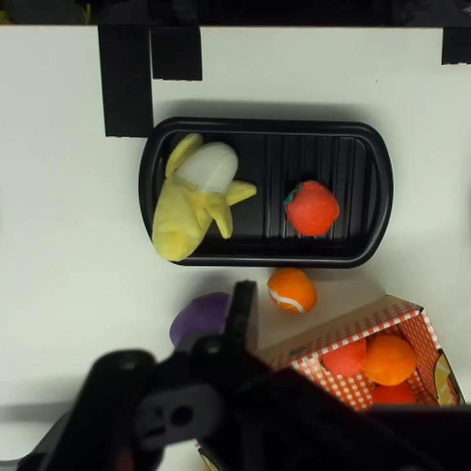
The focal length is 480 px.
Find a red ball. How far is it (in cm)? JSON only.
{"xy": [392, 394], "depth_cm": 53.8}
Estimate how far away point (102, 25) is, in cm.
46.4
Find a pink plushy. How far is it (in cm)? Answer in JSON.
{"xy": [344, 359], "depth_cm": 50.7}
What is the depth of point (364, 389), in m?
0.575
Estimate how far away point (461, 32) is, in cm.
47.3
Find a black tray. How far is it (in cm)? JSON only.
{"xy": [356, 252], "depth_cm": 51.4}
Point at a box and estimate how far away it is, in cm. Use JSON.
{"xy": [423, 326], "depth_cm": 46.7}
